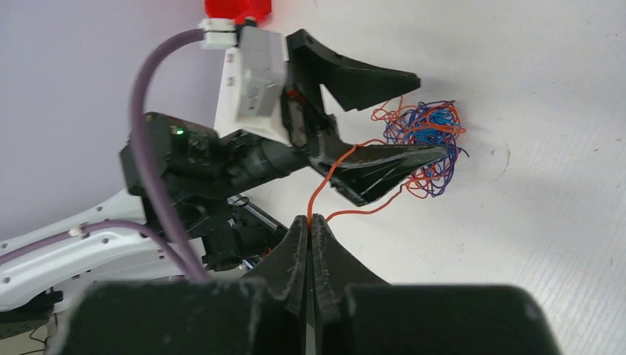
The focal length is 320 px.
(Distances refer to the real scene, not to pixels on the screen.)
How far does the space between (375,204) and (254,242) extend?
0.271 m

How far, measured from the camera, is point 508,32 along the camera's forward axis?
0.333m

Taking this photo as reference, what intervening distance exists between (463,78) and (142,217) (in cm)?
37.5

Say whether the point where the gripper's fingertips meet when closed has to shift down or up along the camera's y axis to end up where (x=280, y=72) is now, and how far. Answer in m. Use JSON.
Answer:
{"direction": "up", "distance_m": 0.082}

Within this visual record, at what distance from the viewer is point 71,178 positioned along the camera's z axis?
66.0 cm

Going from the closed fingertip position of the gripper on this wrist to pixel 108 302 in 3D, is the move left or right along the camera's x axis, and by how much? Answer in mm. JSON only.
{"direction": "left", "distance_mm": 19}

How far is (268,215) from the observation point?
2.058 ft

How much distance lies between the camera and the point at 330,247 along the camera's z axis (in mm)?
98

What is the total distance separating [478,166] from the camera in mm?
359

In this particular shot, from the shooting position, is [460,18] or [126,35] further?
[126,35]

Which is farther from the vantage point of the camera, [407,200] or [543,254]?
[407,200]

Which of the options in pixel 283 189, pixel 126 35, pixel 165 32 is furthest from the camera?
pixel 165 32

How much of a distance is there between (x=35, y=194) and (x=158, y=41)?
398 millimetres

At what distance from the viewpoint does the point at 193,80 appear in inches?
30.39

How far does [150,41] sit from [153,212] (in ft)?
1.761

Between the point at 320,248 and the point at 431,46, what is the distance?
0.376 metres

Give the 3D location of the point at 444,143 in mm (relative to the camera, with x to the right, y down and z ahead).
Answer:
(152, -37, 357)

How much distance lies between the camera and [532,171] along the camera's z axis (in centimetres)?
32.3

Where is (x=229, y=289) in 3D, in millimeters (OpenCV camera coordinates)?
(-8, 11, 32)

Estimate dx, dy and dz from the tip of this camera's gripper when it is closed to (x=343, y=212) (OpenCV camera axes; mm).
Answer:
(53, 37, 338)

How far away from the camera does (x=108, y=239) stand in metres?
0.295

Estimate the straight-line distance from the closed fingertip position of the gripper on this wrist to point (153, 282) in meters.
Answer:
0.118

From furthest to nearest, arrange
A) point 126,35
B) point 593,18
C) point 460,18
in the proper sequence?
point 126,35, point 460,18, point 593,18

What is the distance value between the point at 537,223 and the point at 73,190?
2.666 ft

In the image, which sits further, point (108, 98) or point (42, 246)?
point (108, 98)

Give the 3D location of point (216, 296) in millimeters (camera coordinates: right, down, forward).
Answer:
(-9, 12, 32)

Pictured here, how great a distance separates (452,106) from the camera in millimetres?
371
